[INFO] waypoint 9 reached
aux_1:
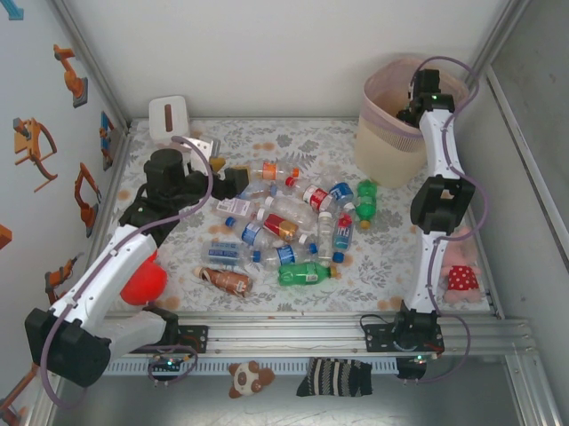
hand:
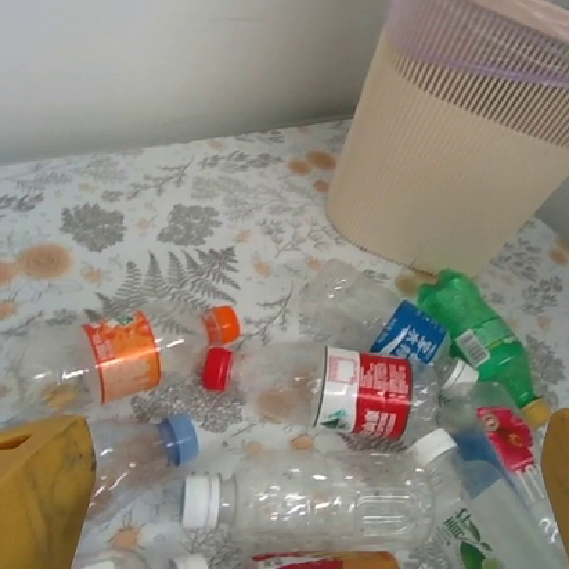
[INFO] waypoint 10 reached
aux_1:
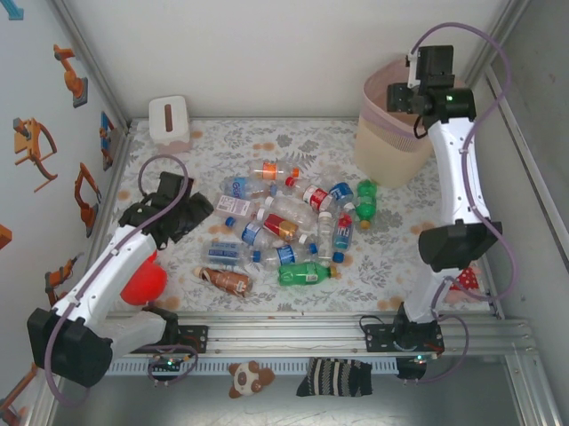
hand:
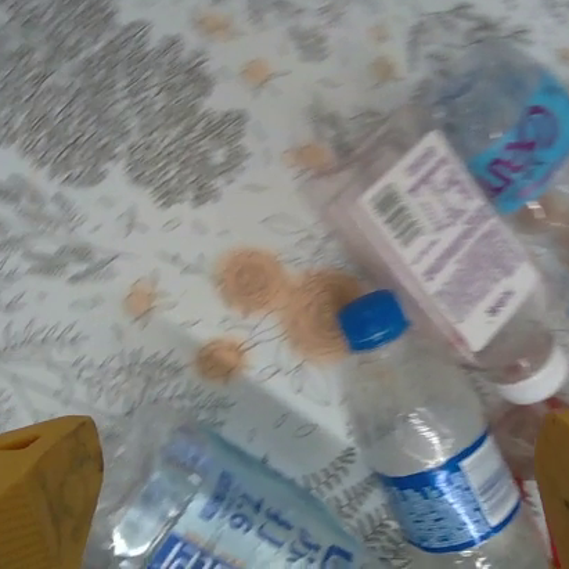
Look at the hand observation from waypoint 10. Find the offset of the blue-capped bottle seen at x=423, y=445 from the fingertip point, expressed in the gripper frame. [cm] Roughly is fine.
right by 5 cm, down by 11 cm, forward by 10 cm
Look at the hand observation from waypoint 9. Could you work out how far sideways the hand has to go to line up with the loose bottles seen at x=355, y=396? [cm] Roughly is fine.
right by 3 cm
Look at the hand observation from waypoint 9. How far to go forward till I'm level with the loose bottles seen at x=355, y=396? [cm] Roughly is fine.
24 cm
